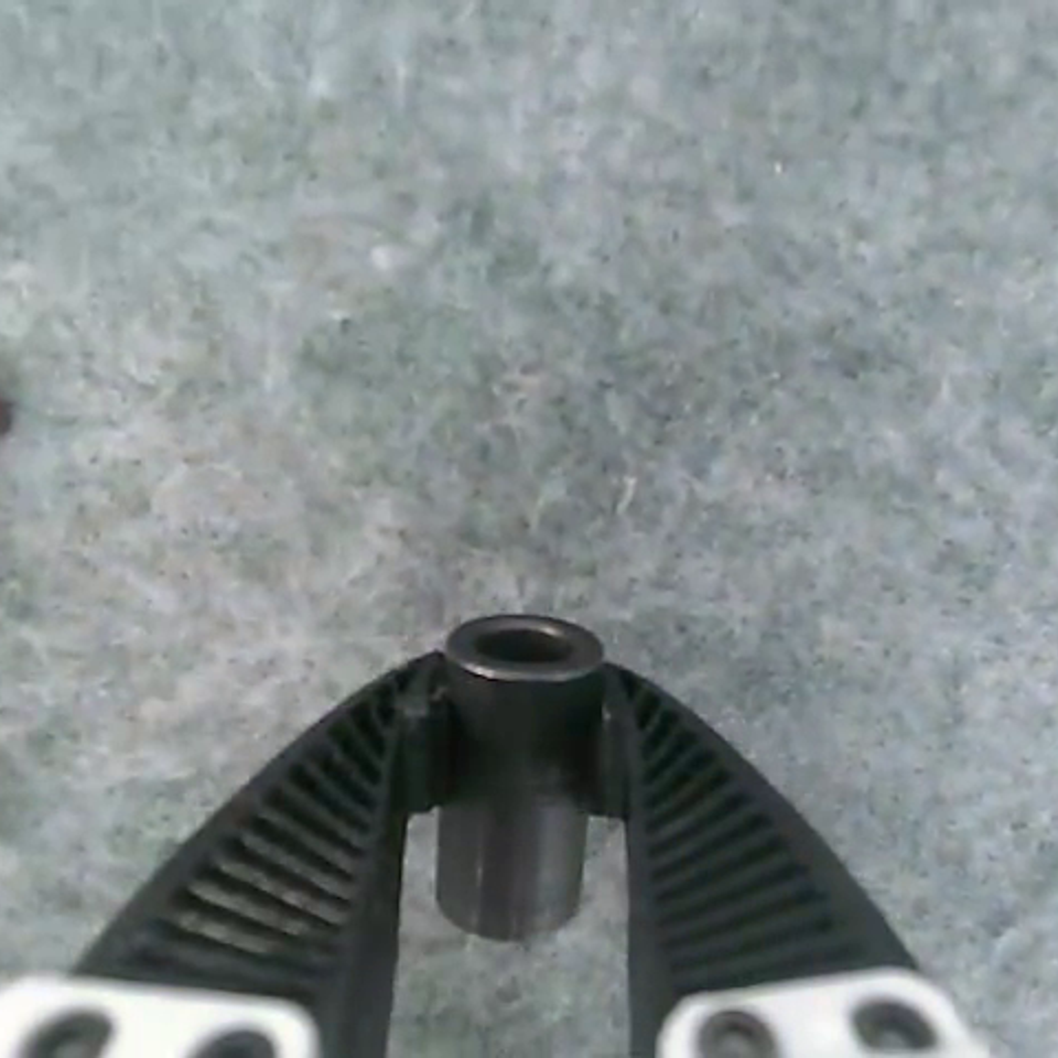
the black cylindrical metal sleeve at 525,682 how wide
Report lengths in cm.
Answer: 1.7
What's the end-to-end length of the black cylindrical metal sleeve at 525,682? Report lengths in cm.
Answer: 3.9
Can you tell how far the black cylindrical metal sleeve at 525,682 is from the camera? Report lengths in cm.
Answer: 11.1
